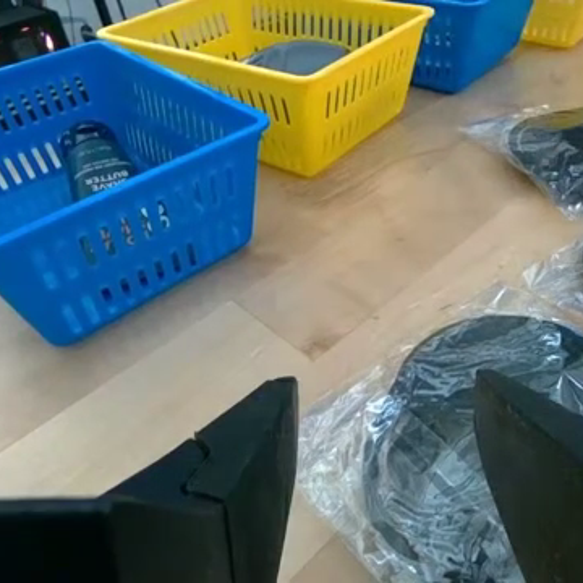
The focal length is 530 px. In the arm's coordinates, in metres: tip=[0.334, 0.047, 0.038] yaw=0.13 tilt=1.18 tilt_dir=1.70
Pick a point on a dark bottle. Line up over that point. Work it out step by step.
Dark bottle: pixel (96, 157)
Spot straight below the gripper: (371, 496)
Error right in the picture ≈ -0.123 m
Error up in the picture ≈ 0.160 m
Picture right, in the arm's axes = (cos(yaw), sin(yaw)) = (cos(0.13), sin(0.13)) = (0.992, 0.130)
Picture up, in the arm's axes = (-sin(yaw), cos(yaw)) = (-0.130, 0.992)
Move = error right × picture right + error up × picture up = -0.123 × (0.992, 0.130) + 0.160 × (-0.130, 0.992) = (-0.143, 0.143) m
Target = tip + move = (0.334, 0.047) + (-0.143, 0.143) = (0.191, 0.190) m
Length of the move = √((-0.143)² + 0.143²) = 0.202 m
Lined up before the move (within 0.02 m)? 0.202 ≥ 0.02, so no
